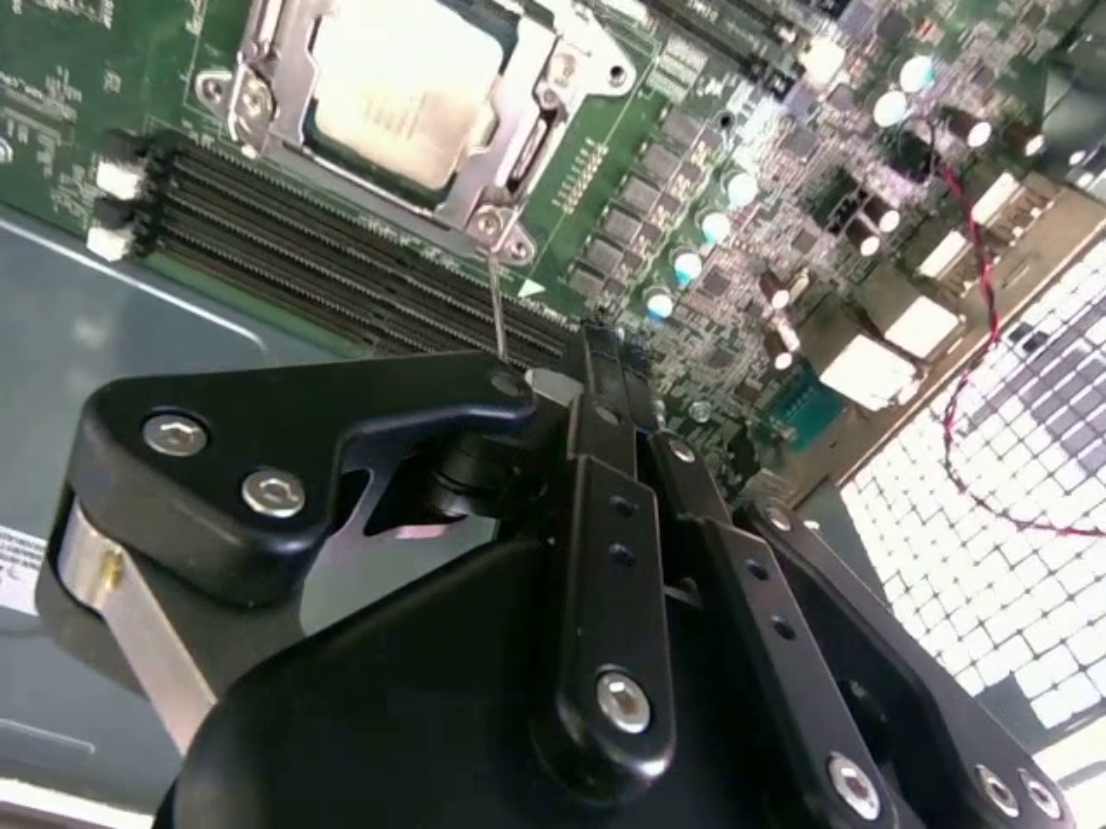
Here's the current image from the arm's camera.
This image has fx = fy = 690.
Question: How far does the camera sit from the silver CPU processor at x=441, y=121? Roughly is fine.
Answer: 18 cm

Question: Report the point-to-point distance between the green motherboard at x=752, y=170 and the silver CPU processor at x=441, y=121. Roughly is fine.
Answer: 9 cm

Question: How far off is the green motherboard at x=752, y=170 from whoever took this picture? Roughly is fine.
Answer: 19 cm

